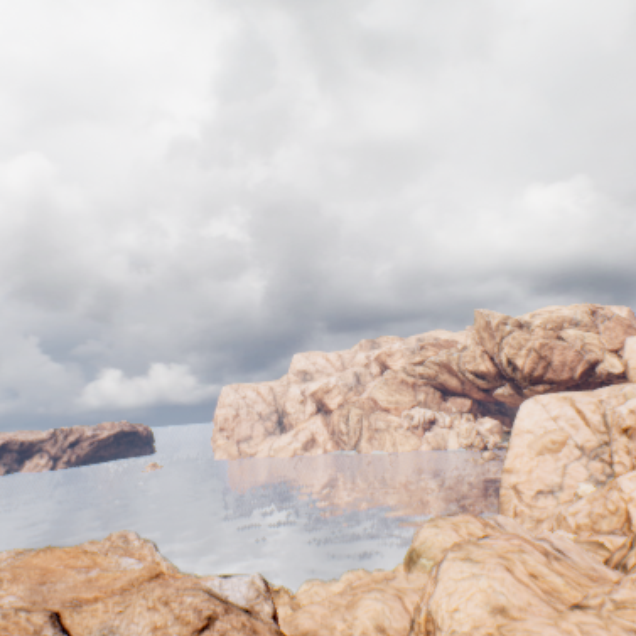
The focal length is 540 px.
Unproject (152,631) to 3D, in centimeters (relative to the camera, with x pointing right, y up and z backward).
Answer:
(-985, -1736, -3314)

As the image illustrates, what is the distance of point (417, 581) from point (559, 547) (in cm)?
1255

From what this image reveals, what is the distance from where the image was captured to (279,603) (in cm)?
5890

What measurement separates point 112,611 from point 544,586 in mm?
24670

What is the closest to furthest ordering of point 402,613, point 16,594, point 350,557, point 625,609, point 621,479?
point 625,609 < point 16,594 < point 402,613 < point 621,479 < point 350,557

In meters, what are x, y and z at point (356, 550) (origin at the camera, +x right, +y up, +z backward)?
(4.51, -33.02, -87.69)

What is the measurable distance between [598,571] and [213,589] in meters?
24.3

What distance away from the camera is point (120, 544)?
224 ft

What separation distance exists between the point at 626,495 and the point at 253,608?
58548 millimetres

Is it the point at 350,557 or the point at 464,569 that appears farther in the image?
the point at 350,557

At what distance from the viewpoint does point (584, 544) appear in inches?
2156

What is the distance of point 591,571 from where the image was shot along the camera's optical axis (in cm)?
3897

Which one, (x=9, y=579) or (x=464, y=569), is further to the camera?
(x=9, y=579)

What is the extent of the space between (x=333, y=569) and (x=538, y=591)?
5109 cm

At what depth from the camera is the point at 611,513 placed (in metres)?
77.0

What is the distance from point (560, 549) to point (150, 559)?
44.2 metres

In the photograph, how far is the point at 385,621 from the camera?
43552mm

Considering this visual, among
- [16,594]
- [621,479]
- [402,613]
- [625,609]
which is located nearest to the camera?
[625,609]

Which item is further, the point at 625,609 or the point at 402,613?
the point at 402,613

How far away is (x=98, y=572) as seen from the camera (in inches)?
1738

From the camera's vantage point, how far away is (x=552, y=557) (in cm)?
3787

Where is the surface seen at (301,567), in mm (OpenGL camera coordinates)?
(-3431, -33031, -80939)

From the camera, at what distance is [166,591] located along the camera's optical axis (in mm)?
35317
